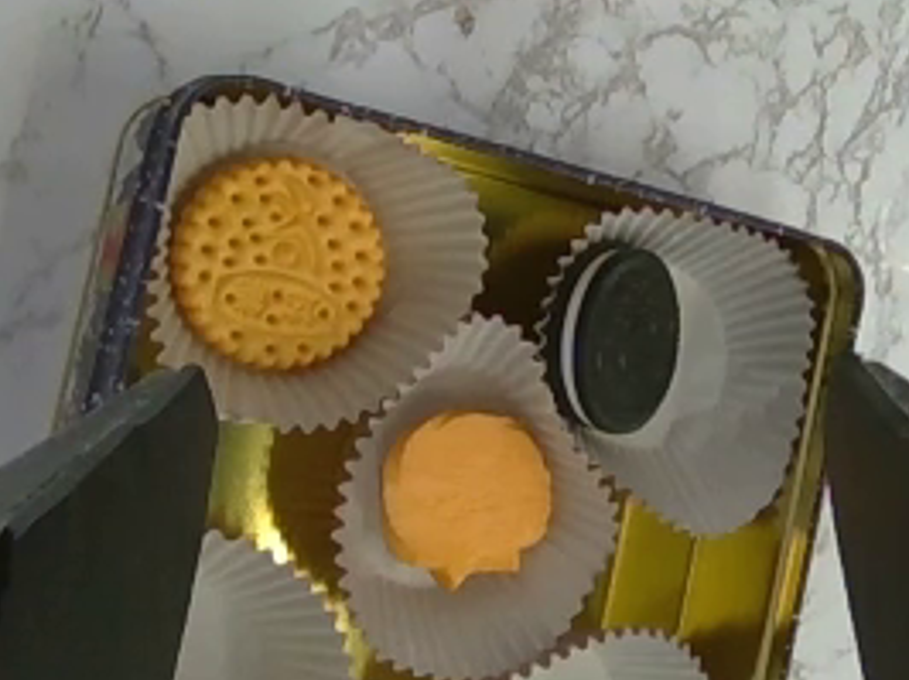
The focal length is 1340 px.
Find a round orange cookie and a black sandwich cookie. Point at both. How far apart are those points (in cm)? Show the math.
Round orange cookie: at (275, 257), depth: about 29.8 cm
Black sandwich cookie: at (616, 340), depth: about 32.1 cm
Gap across the image: about 8.0 cm
Depth gap = 32.1 - 29.8 = 2.3 cm
Total distance = sqrt(gap across the image^2 + depth gap^2) = sqrt(8.0^2 + 2.3^2) = 8.3 cm
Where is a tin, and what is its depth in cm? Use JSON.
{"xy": [797, 568], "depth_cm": 32.3}
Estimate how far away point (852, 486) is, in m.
0.137
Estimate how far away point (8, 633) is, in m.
0.093
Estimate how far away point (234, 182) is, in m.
0.293
